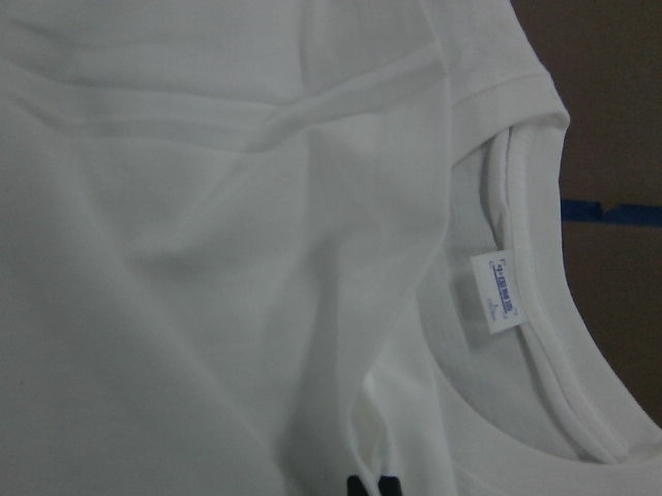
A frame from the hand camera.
Identify whichever of pixel (579, 336) and pixel (634, 90) lies farther from the camera.
Answer: Between pixel (579, 336) and pixel (634, 90), the greater distance from the camera belongs to pixel (634, 90).
In this image, which is closer: pixel (565, 94) or pixel (209, 228)?
Answer: Pixel (565, 94) and pixel (209, 228) differ in depth, and the closer of them is pixel (209, 228).
What is the distance between the camera and pixel (124, 444)? Roughly is fine.
Answer: The range from the camera to pixel (124, 444) is 6 inches.
How far into the scene is pixel (139, 193), counting from the camera? Roughly is fine.
Answer: From where the picture was taken, pixel (139, 193) is about 7 inches away.
